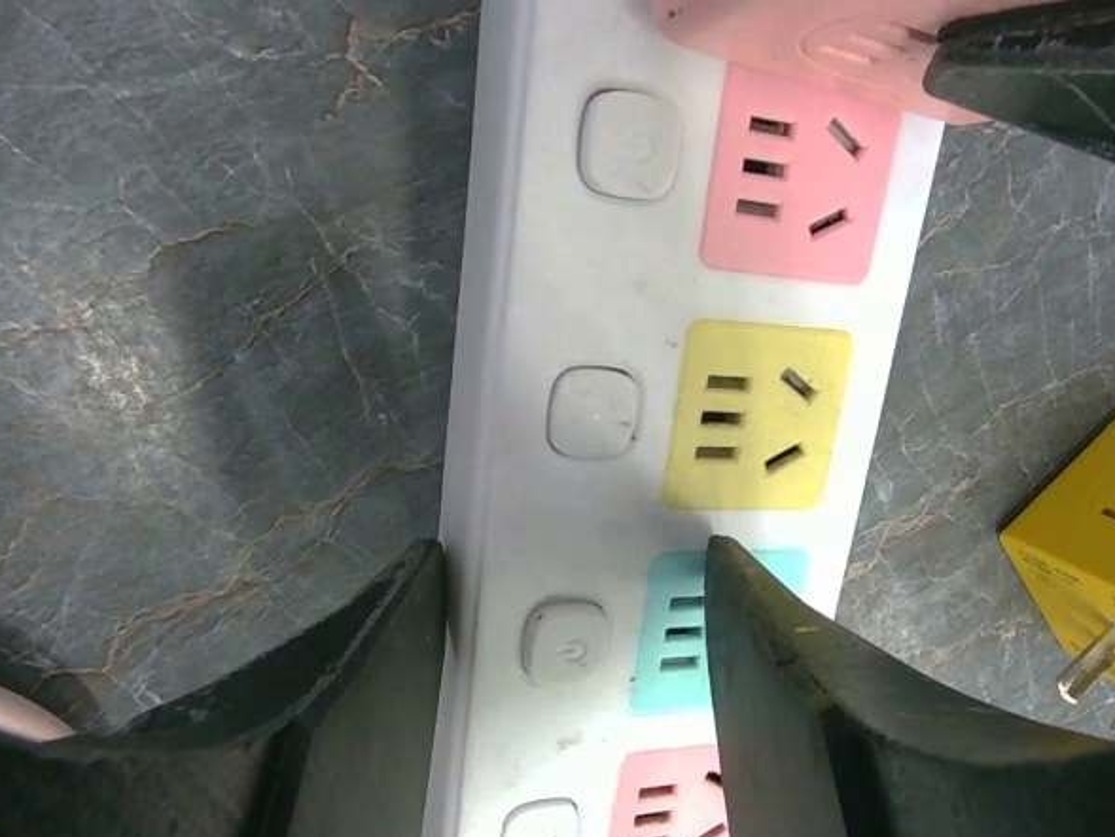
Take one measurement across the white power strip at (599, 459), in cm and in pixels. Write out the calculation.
Real size ≈ 7.8 cm
Edge pixels: (449, 447), (862, 481)
Apparent size = sqrt((862 - 449)^2 + (481 - 447)^2) = 414 px
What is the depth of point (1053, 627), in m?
0.235
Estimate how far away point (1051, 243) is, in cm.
19.6
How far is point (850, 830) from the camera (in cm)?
6.6
